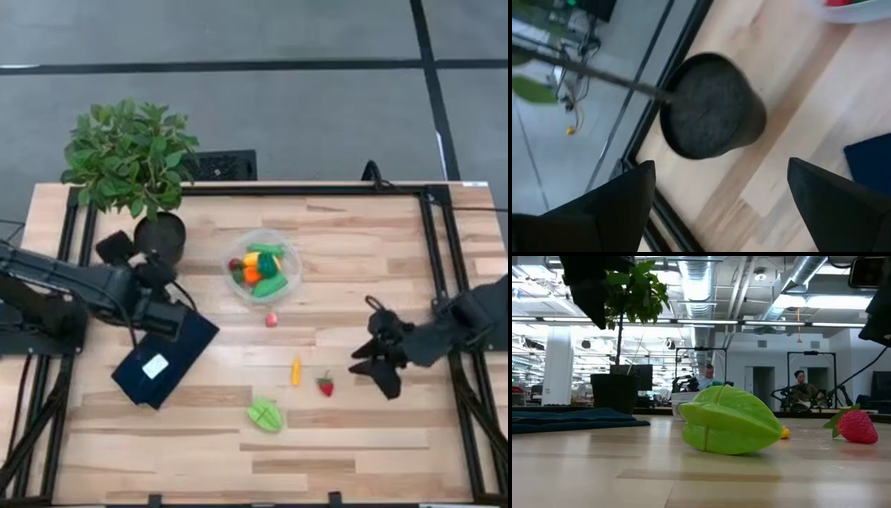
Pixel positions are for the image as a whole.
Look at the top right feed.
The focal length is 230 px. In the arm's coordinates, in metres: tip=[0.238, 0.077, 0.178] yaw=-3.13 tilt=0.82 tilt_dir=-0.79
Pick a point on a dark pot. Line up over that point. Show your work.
Dark pot: at (711, 106)
Spot straight below the gripper: (810, 173)
Offset right in the image: about -0.081 m
Offset up in the image: about 0.077 m
Image right, in the arm's axes = (cos(yaw), sin(yaw)) = (cos(-3.13), sin(-3.13)) = (-1.000, -0.012)
Image up, in the arm's axes = (-sin(yaw), cos(yaw)) = (0.012, -1.000)
Move = offset right * image right + offset up * image up = -0.081 * (-1.000, -0.012) + 0.077 * (0.012, -1.000) = (0.082, -0.076) m
Goal = tip + move = (0.238, 0.077) + (0.082, -0.076) = (0.320, 0.001) m
Distance to move = sqrt(0.082^2 + (-0.076)^2) = 0.112 m
Lined up already (within 0.02 m)? 0.112 >= 0.02, so no
